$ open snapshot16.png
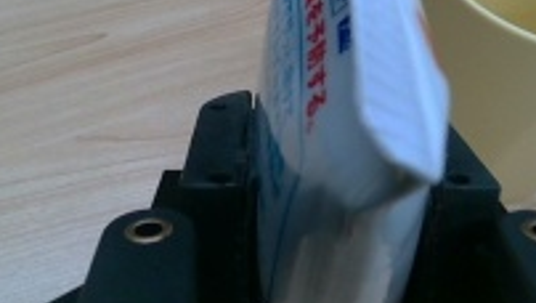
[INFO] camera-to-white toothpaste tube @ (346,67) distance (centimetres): 6.7
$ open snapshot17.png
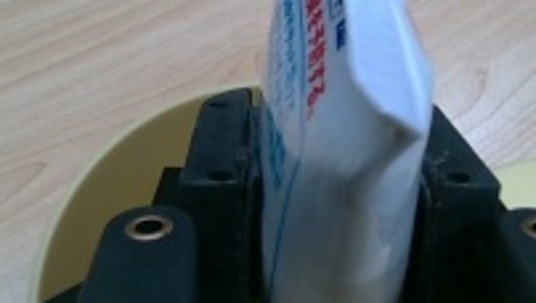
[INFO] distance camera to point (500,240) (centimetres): 7.4
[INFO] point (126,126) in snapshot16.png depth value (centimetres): 25.0
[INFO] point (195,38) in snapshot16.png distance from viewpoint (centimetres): 28.0
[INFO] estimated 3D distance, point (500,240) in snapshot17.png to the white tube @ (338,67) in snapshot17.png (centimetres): 3.0
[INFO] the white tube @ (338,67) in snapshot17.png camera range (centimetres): 6.7
